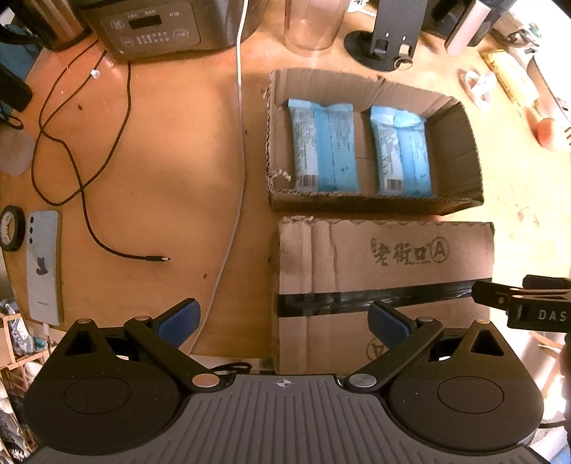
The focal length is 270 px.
| the open box near 460,157 / the spot at 95,132 distance | 464 millimetres |
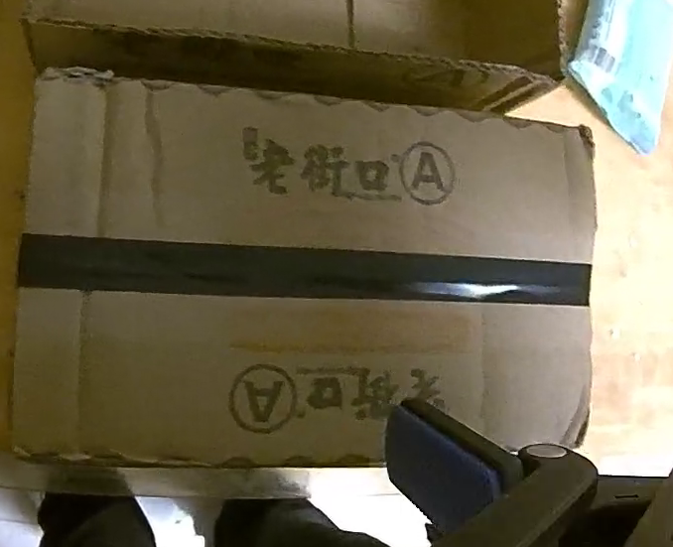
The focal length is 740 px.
| the spot at 67,366 / the spot at 111,206 distance | 54 millimetres |
